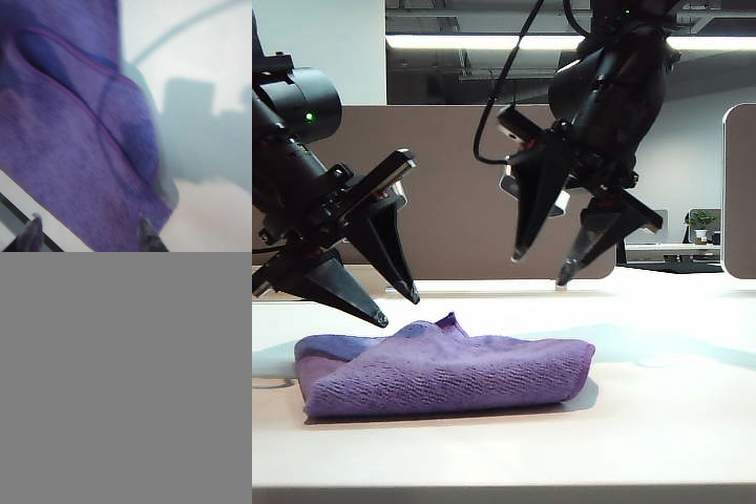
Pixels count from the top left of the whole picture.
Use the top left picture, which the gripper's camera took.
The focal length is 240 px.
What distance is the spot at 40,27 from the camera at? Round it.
Roughly 15 cm.
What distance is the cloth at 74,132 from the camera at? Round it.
Roughly 17 cm.
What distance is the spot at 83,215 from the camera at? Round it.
Roughly 18 cm.
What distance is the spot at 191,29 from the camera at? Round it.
Roughly 13 cm.
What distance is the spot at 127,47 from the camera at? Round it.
Roughly 14 cm.
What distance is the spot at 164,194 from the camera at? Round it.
Roughly 17 cm.
